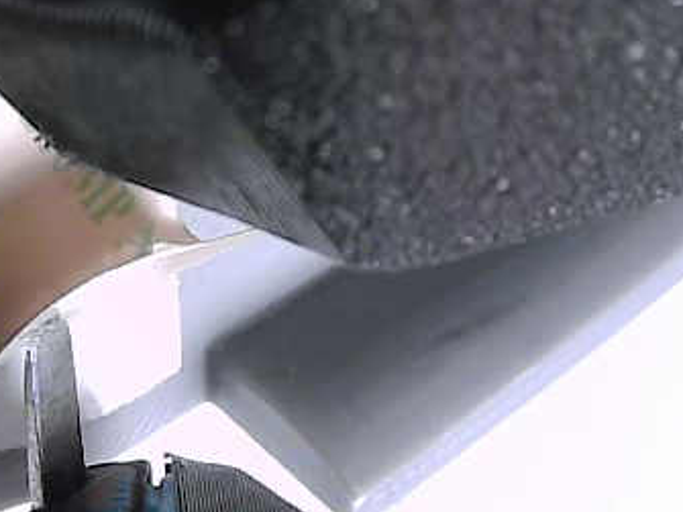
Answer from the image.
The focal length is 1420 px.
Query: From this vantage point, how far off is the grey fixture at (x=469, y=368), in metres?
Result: Close to 0.135 m.
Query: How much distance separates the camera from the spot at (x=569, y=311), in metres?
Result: About 0.141 m from the camera.
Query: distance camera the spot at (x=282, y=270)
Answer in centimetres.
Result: Around 13.4 cm.
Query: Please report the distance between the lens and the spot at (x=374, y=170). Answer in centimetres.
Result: That's 7.0 cm.
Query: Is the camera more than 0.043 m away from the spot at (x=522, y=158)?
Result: Yes.
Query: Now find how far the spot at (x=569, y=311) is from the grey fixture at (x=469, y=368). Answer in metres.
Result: Just about 0.014 m.
